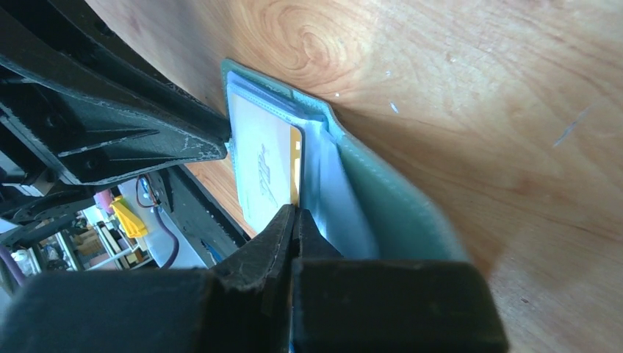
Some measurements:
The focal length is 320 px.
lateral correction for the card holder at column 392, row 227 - 3.6 centimeters to the right
